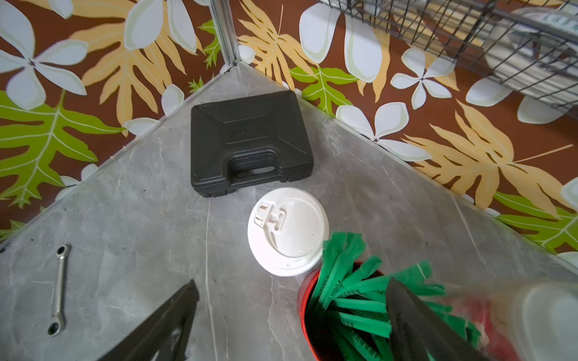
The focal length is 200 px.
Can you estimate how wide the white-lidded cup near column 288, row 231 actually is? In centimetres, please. 8.5 centimetres
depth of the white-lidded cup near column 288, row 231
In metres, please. 0.213 metres
